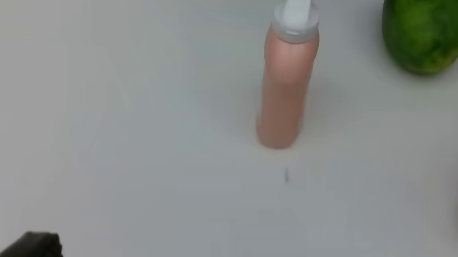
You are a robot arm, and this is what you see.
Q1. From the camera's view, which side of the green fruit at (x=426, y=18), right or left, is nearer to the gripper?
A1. Left.

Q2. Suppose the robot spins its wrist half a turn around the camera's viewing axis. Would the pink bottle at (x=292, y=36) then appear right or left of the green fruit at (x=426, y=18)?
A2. Right.

